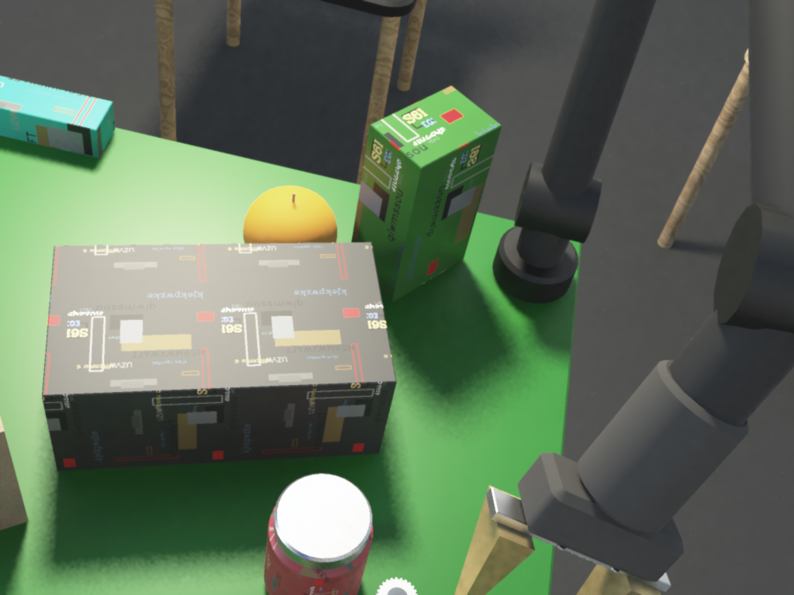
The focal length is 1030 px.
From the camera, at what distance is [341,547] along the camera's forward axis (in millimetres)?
659

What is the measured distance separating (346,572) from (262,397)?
14.0 centimetres

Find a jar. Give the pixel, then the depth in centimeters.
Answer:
[318, 538], 66.1 centimeters

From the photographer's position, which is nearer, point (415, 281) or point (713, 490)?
point (415, 281)

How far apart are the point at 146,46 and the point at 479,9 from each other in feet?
2.570

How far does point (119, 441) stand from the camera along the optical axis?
74.9cm

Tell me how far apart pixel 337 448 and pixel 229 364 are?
0.124m

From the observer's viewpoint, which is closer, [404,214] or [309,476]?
[309,476]

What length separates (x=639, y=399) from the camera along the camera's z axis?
49.7 centimetres

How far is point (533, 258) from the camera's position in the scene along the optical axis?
3.018 ft

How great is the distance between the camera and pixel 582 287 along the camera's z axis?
1901 millimetres

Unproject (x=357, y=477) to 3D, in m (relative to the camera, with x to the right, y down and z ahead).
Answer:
(-0.031, 0.140, 0.801)

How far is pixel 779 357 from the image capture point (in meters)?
0.463

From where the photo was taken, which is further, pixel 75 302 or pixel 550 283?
pixel 550 283

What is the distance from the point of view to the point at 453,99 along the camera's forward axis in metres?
0.854

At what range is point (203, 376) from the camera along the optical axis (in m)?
0.721

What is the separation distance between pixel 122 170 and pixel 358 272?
30.5 cm

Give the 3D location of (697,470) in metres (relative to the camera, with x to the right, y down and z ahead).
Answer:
(0.142, 0.082, 0.487)
